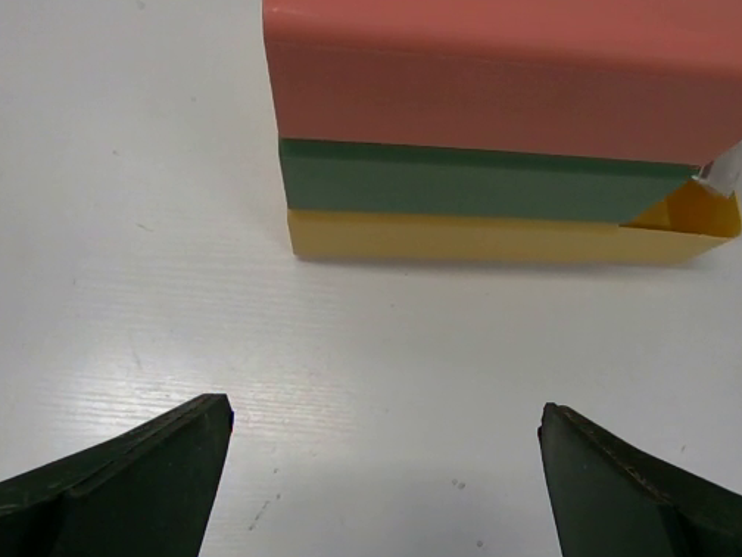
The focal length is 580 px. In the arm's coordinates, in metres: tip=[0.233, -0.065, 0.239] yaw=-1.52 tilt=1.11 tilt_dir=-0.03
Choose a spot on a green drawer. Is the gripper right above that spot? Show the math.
Green drawer: at (327, 174)
Going straight down, the gripper lands at: (339, 451)
Error right in the image ≈ -0.016 m
Error up in the image ≈ 0.118 m
Image right, in the arm's axes = (cos(yaw), sin(yaw)) = (cos(-1.52), sin(-1.52)) = (0.051, -0.999)
Image up, in the arm's axes = (-sin(yaw), cos(yaw)) = (0.999, 0.051)
Move = error right × image right + error up × image up = -0.016 × (0.051, -0.999) + 0.118 × (0.999, 0.051) = (0.117, 0.022) m
Target = tip + move = (0.233, -0.065) + (0.117, 0.022) = (0.350, -0.043) m
Length of the move = √(0.117² + 0.022²) = 0.119 m
Lined up (within 0.02 m)? 0.119 ≥ 0.02, so no
